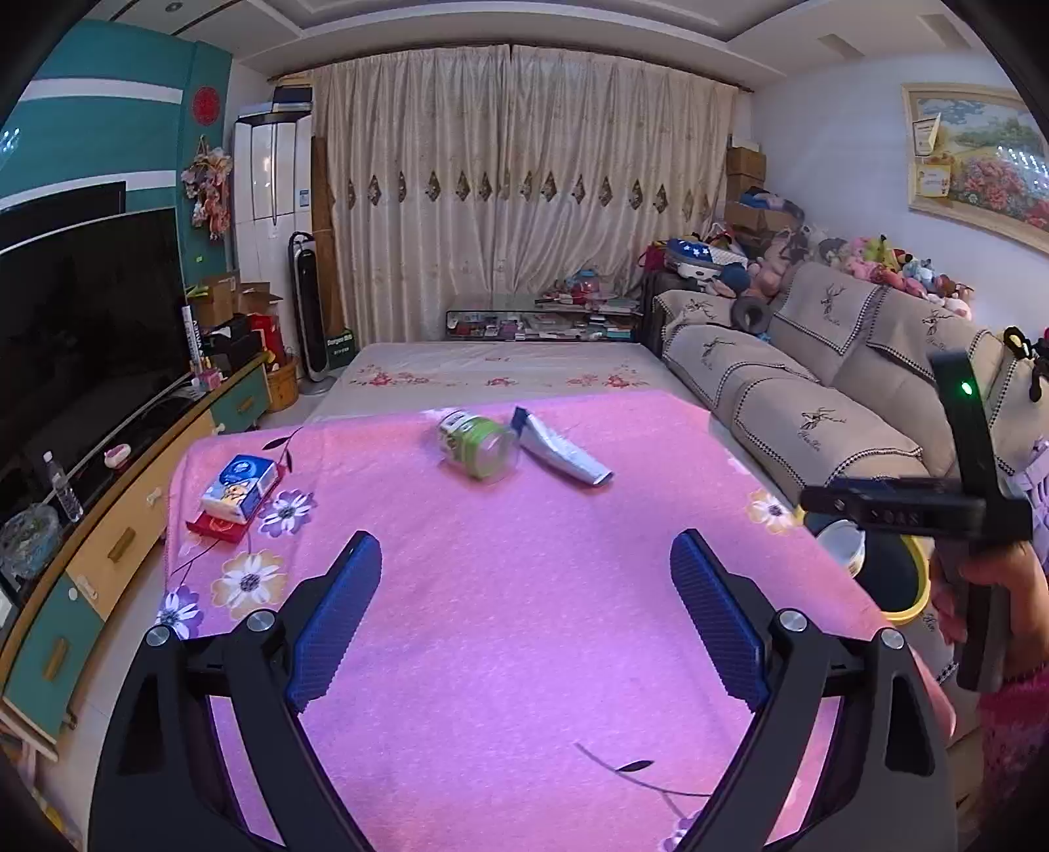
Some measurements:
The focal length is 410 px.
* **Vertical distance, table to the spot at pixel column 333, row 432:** 2 centimetres
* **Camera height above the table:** 24 centimetres
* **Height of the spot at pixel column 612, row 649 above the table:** 0 centimetres
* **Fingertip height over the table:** 14 centimetres
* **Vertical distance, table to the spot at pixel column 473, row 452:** 3 centimetres
